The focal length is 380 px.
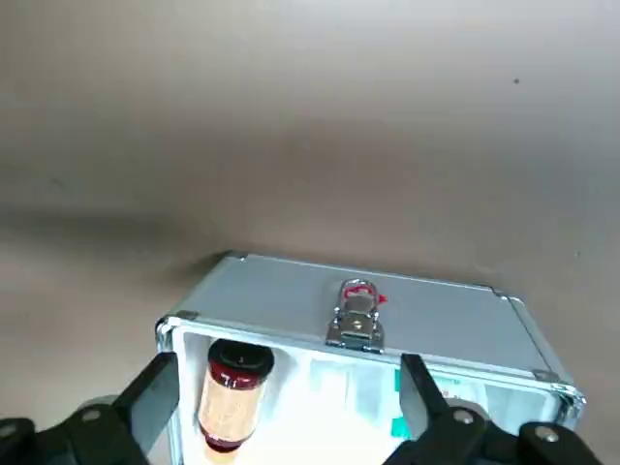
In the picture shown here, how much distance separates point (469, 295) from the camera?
285 millimetres

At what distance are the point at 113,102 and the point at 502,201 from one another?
1.072 feet

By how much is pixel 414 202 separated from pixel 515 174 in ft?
0.248

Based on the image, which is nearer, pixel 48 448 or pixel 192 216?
pixel 48 448

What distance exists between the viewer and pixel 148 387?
4.51 inches

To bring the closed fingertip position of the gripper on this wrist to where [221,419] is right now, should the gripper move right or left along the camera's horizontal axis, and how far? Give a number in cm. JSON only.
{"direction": "left", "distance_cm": 5.2}

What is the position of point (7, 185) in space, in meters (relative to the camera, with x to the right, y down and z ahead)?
(-0.300, -0.052, 0.367)

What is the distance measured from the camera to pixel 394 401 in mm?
222

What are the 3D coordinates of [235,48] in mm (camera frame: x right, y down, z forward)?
(-57, -143, 283)

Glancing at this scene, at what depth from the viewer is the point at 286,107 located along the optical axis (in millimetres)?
291

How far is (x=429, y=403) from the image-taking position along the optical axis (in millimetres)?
105

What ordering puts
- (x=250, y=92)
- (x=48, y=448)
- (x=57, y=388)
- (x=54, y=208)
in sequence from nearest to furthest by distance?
(x=48, y=448)
(x=250, y=92)
(x=54, y=208)
(x=57, y=388)

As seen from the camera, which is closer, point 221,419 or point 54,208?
point 221,419

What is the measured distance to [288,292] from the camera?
0.273 metres

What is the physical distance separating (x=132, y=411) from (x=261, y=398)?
0.165 metres

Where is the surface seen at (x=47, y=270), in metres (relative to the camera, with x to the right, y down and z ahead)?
(-0.280, 0.035, 0.396)

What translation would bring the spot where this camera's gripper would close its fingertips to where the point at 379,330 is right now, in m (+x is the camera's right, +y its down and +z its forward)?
(0.049, 0.006, 0.073)

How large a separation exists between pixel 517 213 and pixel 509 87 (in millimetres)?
92

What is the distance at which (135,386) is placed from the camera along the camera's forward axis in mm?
113

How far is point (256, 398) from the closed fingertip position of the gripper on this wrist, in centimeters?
11.6

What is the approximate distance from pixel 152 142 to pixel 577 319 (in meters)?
0.386

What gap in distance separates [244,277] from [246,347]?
5.7cm

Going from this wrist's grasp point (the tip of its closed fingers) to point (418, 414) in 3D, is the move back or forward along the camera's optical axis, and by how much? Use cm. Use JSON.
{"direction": "back", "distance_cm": 4.5}

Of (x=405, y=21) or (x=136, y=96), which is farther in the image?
(x=136, y=96)

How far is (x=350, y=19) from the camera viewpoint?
0.860 feet

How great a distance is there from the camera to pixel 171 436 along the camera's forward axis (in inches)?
10.85

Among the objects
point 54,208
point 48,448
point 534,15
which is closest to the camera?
point 48,448
